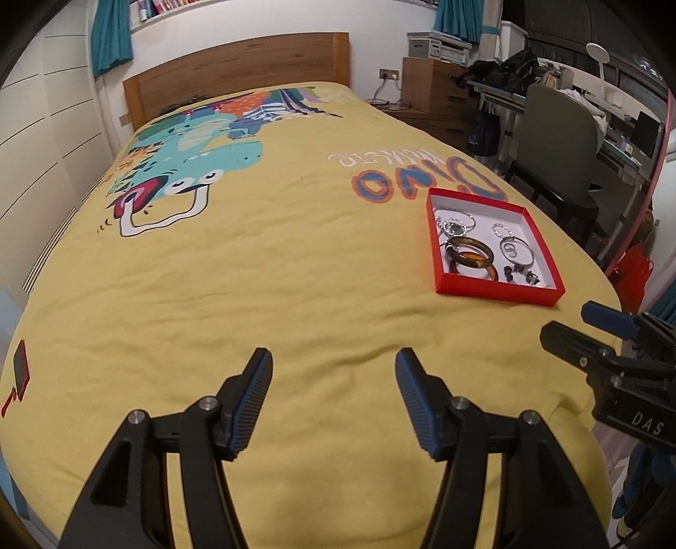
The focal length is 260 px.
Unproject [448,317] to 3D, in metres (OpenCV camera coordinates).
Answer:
(0.133, 0.039, 0.281)

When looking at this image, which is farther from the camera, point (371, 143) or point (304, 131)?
point (304, 131)

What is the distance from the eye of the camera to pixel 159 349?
0.256 metres

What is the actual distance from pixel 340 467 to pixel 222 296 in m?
0.237

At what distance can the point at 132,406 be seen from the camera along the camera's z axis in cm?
20.8

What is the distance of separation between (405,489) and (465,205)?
17.18 inches

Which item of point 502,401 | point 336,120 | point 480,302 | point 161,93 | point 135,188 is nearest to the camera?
point 502,401

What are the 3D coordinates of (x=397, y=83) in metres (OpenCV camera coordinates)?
(0.484, -1.555, 1.519)

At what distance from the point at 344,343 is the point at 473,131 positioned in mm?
1814

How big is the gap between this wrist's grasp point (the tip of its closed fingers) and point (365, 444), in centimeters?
12.4

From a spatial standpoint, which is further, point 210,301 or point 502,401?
point 210,301

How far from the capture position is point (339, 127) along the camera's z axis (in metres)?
0.775

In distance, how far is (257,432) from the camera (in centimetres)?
20.5

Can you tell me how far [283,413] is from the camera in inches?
8.51

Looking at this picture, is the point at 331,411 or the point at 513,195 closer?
the point at 331,411

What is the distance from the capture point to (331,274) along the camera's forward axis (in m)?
0.323

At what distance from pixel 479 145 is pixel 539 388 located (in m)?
1.768

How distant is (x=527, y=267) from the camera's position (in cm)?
33.0

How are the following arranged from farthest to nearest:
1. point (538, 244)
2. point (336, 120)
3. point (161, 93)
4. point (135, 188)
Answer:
point (161, 93)
point (336, 120)
point (135, 188)
point (538, 244)

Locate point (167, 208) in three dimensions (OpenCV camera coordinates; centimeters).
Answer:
(-35.2, -16.0, 44.9)

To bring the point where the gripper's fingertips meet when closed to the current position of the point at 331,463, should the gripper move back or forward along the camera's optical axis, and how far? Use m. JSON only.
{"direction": "forward", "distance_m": 0.052}

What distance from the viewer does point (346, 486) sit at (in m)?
0.168

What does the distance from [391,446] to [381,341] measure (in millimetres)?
109

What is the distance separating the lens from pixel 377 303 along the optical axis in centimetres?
29.4

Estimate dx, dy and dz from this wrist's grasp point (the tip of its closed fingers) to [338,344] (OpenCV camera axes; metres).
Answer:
(0.004, 0.026, 0.131)

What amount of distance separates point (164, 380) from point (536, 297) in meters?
0.474

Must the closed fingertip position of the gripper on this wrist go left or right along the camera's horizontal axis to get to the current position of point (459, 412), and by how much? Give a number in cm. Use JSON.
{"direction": "right", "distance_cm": 4.0}
